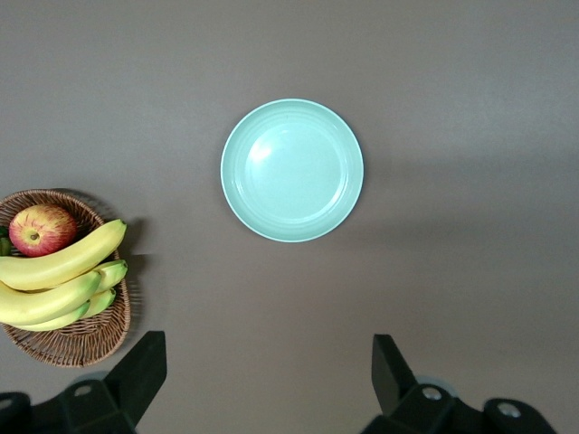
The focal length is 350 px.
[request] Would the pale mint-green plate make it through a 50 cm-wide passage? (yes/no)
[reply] yes
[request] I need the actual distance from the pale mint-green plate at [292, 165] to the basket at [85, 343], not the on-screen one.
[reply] Approximately 43.3 cm.
